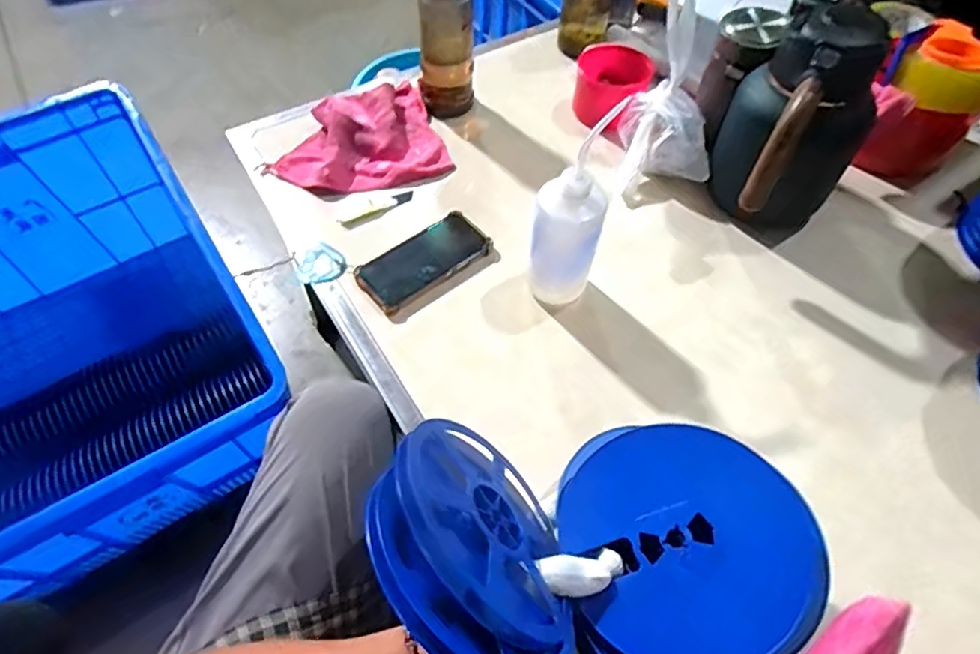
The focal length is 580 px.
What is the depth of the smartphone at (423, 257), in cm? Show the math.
Edge pixels: (369, 296), (476, 226)
Actual span across the view: about 15.6 cm
Apparent span = sqrt((476 - 369)^2 + (296 - 226)^2) = 128 px
Distance from the camera = focal length * actual span / apparent span = 580 * 15.6 / 128 = 70.7 cm
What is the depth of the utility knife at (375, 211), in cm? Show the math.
Edge pixels: (339, 223), (410, 190)
Actual span across the view: about 10.3 cm
Apparent span = sqrt((410 - 339)^2 + (223 - 190)^2) = 78 px
Distance from the camera = focal length * actual span / apparent span = 580 * 10.3 / 78 = 76.6 cm
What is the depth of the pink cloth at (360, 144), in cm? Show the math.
Edge pixels: (265, 171), (433, 129)
Actual span across the view: about 24.5 cm
Apparent span = sqrt((433 - 265)^2 + (171 - 129)^2) = 173 px
Distance from the camera = focal length * actual span / apparent span = 580 * 24.5 / 173 = 82.1 cm
